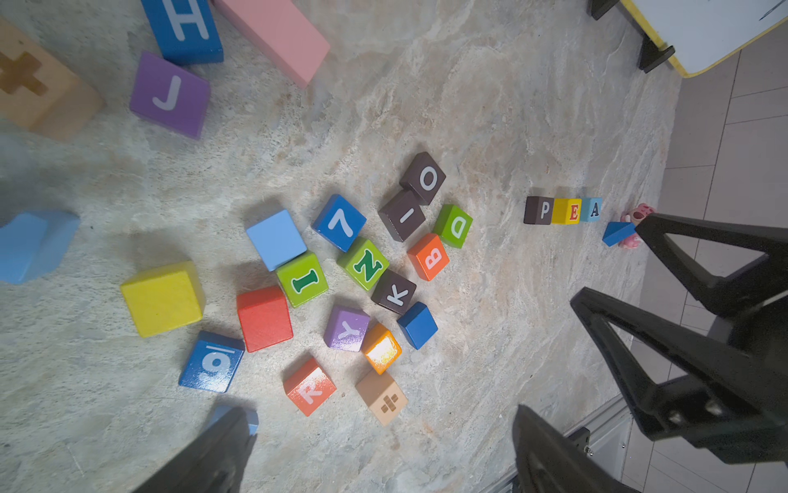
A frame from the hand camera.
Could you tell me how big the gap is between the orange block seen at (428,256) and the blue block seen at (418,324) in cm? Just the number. 2
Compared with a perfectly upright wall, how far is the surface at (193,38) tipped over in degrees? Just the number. 89
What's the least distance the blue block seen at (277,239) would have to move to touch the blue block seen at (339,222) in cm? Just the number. 1
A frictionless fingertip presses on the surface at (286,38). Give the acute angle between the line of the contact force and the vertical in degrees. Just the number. 1
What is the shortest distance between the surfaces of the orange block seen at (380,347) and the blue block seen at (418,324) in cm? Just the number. 1
